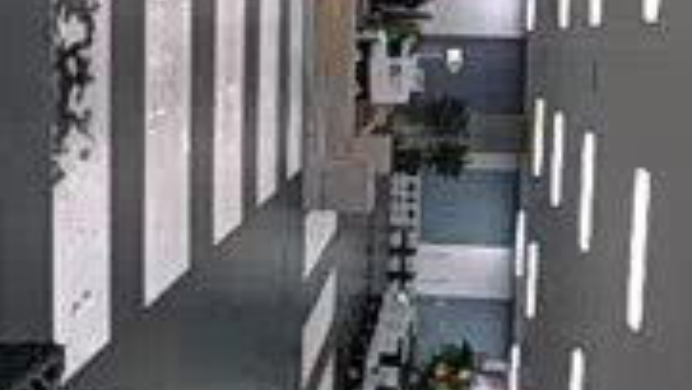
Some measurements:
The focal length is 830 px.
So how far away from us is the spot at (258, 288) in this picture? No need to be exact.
524 cm or so.
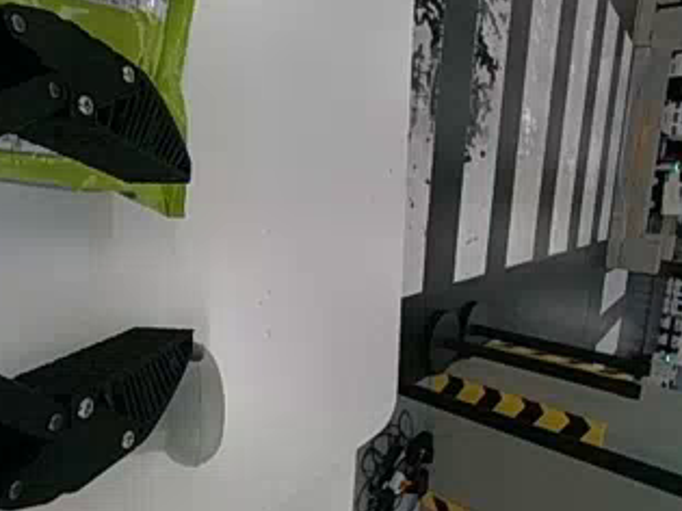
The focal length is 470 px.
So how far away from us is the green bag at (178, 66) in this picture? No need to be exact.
26 cm or so.
